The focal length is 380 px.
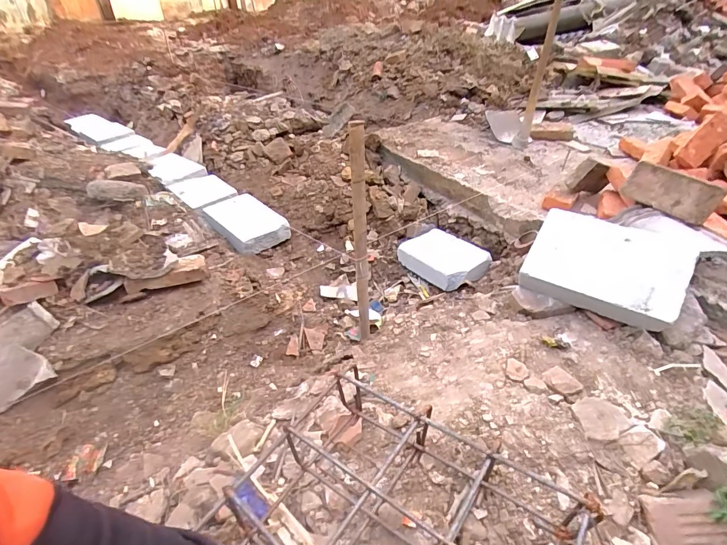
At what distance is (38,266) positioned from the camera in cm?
107.5

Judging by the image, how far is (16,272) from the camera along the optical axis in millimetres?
1070

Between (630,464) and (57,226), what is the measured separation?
164.9cm

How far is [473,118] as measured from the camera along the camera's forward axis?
2064mm

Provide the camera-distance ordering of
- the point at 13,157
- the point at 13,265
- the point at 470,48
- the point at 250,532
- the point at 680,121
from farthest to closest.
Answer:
the point at 470,48 > the point at 680,121 > the point at 13,157 > the point at 13,265 > the point at 250,532

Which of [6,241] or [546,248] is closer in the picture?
[546,248]

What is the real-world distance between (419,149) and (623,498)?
4.758ft

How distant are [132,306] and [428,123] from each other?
174.1cm

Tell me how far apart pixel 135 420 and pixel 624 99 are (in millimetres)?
2799

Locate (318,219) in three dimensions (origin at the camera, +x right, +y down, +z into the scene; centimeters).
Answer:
(-18.6, -21.8, 157.0)

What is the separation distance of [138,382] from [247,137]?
126.6 cm

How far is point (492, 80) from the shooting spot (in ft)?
7.813

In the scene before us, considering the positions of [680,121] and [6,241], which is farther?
[680,121]

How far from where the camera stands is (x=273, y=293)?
126.4 centimetres

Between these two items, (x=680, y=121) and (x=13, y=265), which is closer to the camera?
(x=13, y=265)

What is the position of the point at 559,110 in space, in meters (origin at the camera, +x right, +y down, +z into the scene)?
(1.094, -0.909, 2.143)

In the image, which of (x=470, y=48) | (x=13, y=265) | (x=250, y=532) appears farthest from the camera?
(x=470, y=48)

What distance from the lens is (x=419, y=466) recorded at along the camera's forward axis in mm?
627

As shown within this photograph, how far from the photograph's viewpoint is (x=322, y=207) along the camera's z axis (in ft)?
5.178

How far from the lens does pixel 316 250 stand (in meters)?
1.508

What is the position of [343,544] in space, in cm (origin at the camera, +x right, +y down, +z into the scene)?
(-2.9, 40.3, 56.6)

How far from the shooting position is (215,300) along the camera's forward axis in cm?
114.9

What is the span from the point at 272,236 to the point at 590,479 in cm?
121.8
